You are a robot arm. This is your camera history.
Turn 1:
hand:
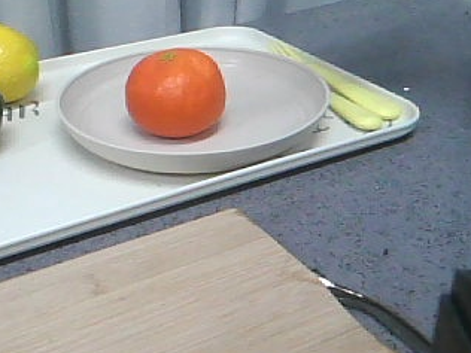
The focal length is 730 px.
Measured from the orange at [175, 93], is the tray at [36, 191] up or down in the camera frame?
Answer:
down
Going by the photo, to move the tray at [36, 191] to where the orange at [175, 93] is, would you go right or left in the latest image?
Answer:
right
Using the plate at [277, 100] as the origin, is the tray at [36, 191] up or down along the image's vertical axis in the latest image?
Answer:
down
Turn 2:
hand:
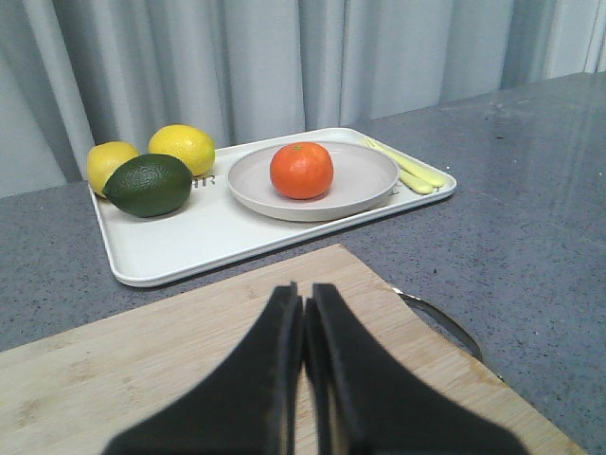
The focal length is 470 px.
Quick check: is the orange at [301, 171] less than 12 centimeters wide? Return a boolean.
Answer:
true
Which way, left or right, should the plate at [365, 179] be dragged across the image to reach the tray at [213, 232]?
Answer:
left
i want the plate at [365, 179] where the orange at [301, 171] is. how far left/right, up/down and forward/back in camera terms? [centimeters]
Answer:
7.6 centimeters left, 0.4 centimeters up, 7.8 centimeters back
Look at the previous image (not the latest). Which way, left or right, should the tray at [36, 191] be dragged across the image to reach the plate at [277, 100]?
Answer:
right
